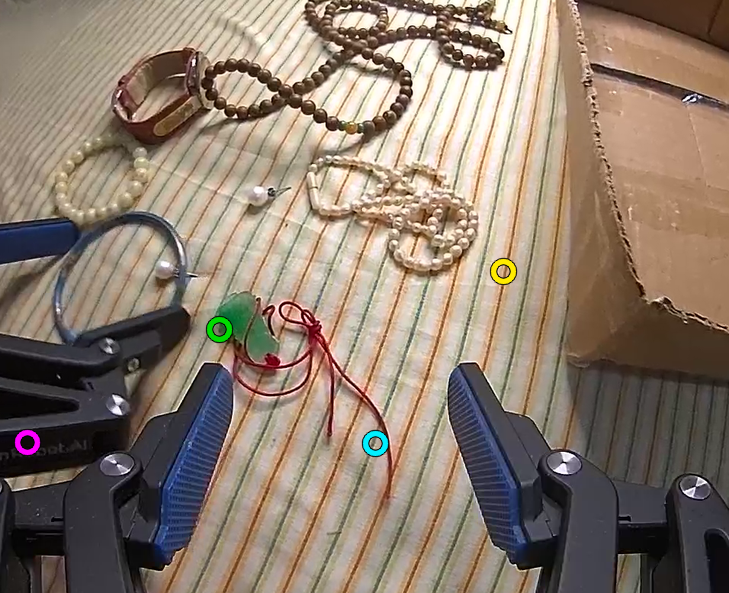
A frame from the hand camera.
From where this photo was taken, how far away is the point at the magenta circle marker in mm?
I'd estimate 94 millimetres.
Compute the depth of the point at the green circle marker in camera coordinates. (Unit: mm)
Somewhere near 176 millimetres.
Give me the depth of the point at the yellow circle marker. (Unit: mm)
Looks like 178 millimetres.
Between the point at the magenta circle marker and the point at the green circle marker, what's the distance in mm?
About 91 millimetres, straight-line.
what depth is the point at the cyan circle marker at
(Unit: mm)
About 157 millimetres.
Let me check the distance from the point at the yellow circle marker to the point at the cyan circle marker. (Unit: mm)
About 81 millimetres apart.
